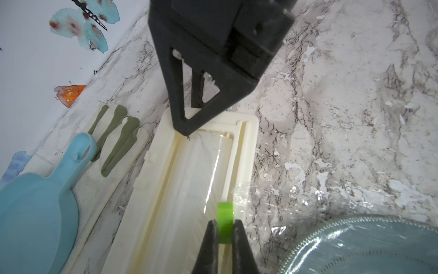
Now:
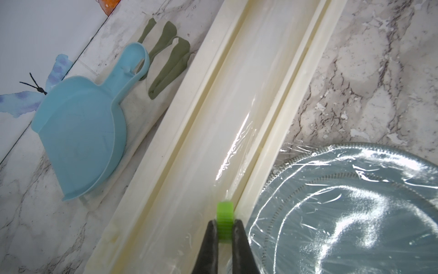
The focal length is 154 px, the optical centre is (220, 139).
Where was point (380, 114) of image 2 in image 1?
[304, 144]
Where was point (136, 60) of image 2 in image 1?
[84, 146]
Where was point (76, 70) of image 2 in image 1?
[32, 164]
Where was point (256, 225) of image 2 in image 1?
out of view
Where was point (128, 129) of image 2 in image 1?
[80, 214]
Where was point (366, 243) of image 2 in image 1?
out of view
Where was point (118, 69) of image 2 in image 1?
[66, 158]
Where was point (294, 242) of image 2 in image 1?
out of view
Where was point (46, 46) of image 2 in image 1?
[1, 149]
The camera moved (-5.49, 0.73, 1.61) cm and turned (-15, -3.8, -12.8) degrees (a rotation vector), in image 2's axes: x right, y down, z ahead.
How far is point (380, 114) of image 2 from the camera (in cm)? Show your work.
Match in image 1: (304, 144)
Lens distortion: small
Without the rotation = (304, 144) rotated by (15, 3.8, 12.8) degrees = (320, 124)
Parallax in x = 320 - 380 = -60 px
Pixels from centre = 320 - 220 = 100 px
Depth = (focal length × move right - pixels from centre × move ahead) / parallax = (154 × (-5.49) - 100 × 1.61) / (-60) = (-845.46 - 161) / (-60) = -1006.46 / (-60) = 16.8 cm
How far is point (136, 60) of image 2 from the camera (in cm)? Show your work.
Match in image 1: (84, 146)
Lens distortion: small
Without the rotation = (84, 146) rotated by (15, 3.8, 12.8) degrees = (102, 77)
Parallax in x = 102 - 136 = -34 px
Pixels from centre = 102 - 220 = -118 px
Depth = (focal length × move right - pixels from centre × move ahead) / parallax = (154 × (-5.49) - (-118) × 1.61) / (-34) = (-845.46 - (-189.98)) / (-34) = -655.48 / (-34) = 19.3 cm
